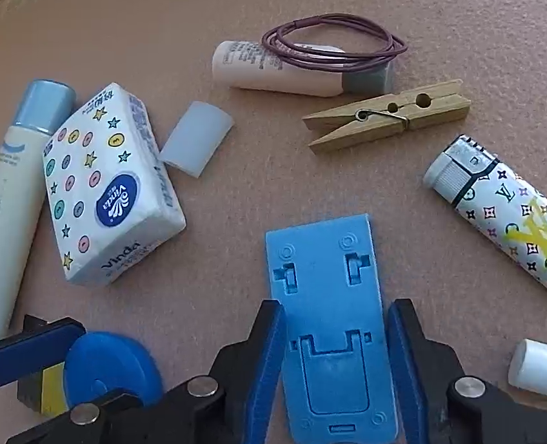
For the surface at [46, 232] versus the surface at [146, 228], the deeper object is the surface at [46, 232].
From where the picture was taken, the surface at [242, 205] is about 15.3 cm away.
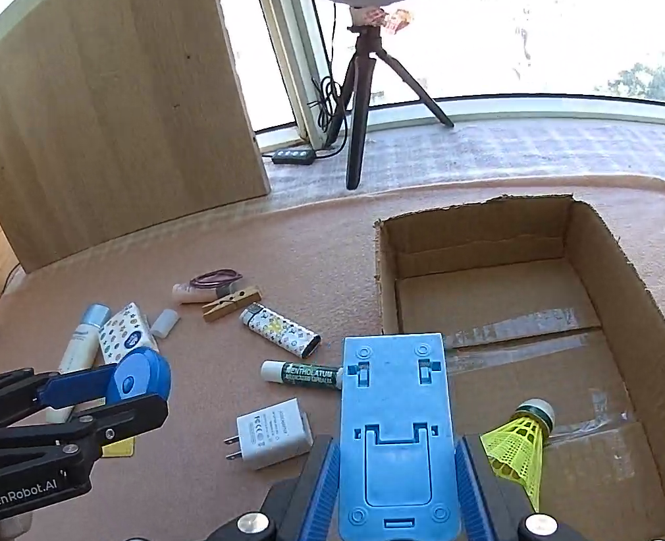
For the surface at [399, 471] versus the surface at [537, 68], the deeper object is the surface at [537, 68].
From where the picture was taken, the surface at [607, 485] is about 17.4 cm away.
